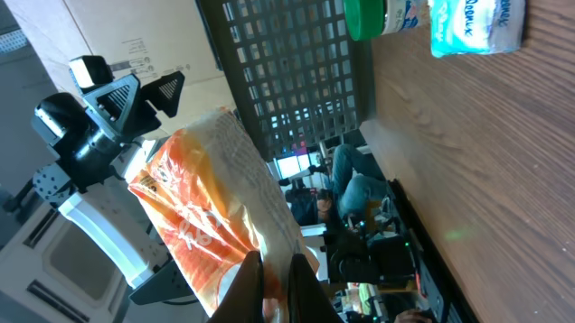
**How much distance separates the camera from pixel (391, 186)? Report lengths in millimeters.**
571

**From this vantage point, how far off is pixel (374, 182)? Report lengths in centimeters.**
189.5

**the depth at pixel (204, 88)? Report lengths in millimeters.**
884

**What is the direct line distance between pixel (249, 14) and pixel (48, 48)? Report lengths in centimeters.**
67.0

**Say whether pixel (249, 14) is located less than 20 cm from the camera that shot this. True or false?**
false

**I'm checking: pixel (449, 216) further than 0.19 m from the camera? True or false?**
true

